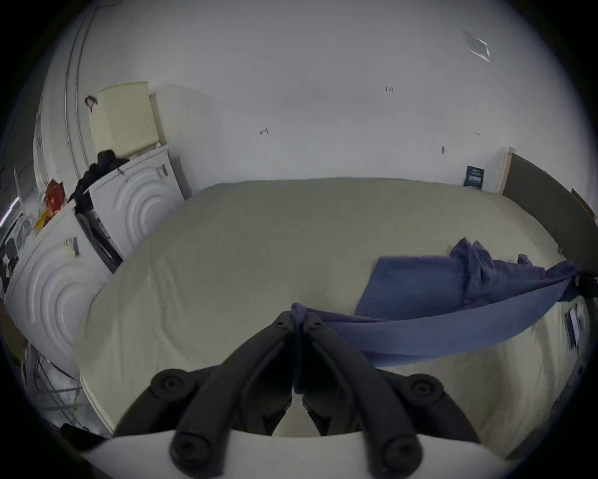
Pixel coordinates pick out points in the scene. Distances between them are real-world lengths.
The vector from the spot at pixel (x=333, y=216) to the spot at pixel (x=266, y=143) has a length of 60 centimetres.
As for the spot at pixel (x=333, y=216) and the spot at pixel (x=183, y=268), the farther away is the spot at pixel (x=333, y=216).
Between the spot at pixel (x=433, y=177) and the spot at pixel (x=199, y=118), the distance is 141 centimetres.
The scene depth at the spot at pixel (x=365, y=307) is 28 centimetres.
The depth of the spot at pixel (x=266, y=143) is 84 centimetres.
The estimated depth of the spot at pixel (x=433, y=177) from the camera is 79 centimetres.
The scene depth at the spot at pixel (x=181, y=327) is 28 centimetres.
